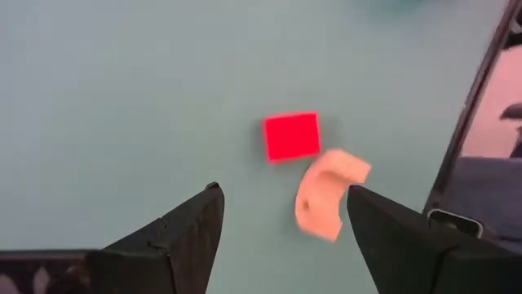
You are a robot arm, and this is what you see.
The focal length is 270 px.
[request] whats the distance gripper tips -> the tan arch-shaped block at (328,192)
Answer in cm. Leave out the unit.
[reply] 8.6
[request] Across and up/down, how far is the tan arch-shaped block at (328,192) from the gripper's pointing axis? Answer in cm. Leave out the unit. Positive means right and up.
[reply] (3.6, -3.7)
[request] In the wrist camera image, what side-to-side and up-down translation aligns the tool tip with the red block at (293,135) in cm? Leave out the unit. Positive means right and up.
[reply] (0.9, 0.4)
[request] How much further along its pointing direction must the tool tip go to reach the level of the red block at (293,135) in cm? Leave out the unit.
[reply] 7.2
